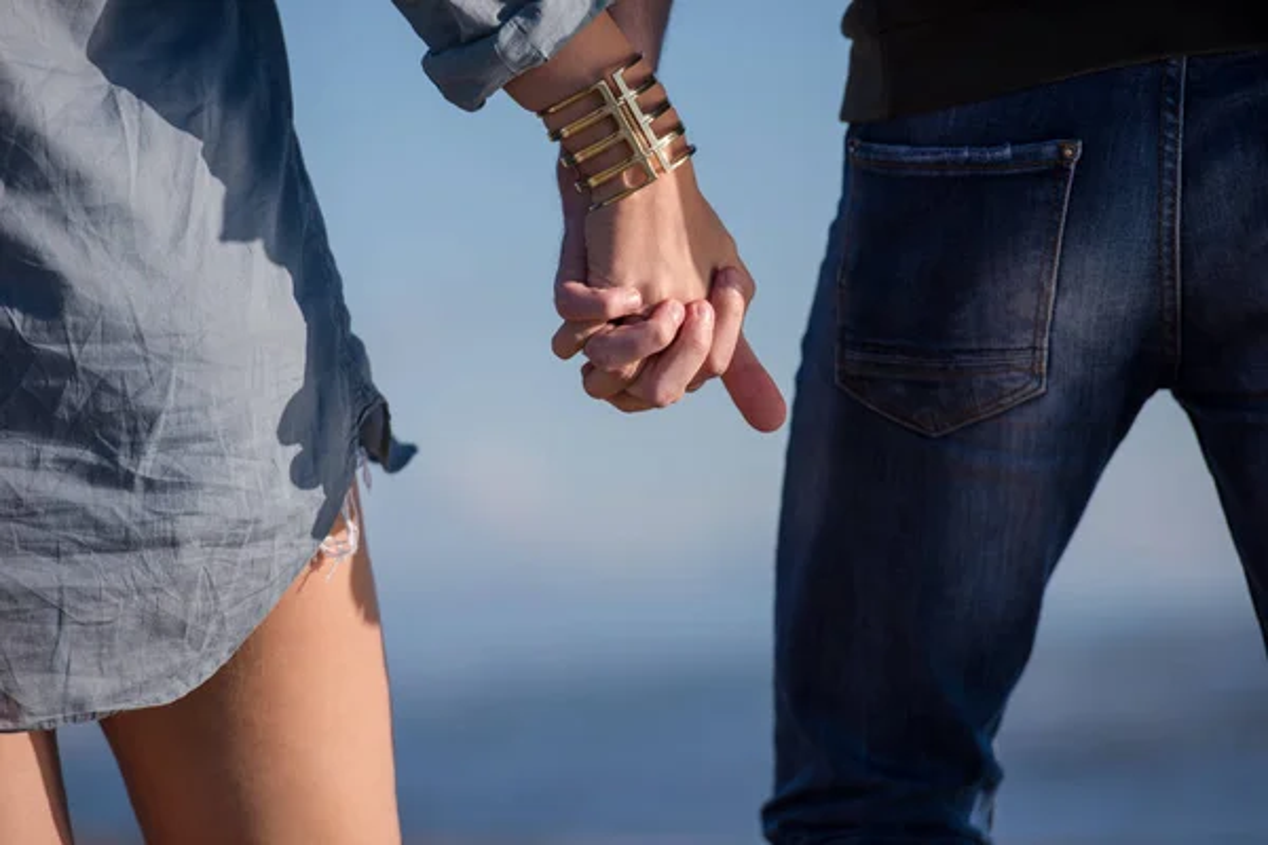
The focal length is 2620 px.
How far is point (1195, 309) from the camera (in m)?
1.41
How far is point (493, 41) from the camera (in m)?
1.24
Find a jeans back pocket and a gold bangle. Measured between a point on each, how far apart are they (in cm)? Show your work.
Jeans back pocket: at (949, 277), depth ≈ 145.7 cm
Gold bangle: at (624, 134), depth ≈ 132.9 cm
Offset across the image ≈ 19.2 cm
Depth offset = 145.7 - 132.9 = 12.8 cm
Distance = sqrt(offset across the image^2 + depth offset^2) = sqrt(19.2^2 + 12.8^2) = 23.1 cm
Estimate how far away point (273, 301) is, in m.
1.22
